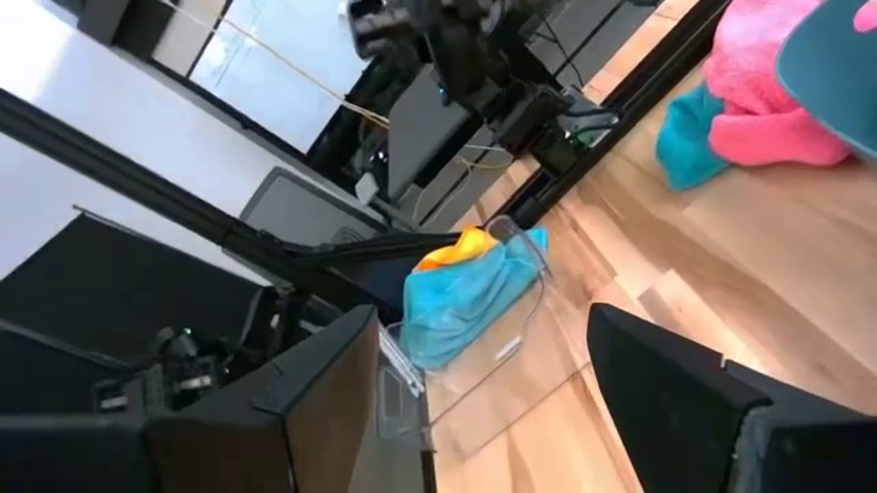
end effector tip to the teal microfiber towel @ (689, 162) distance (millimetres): 428
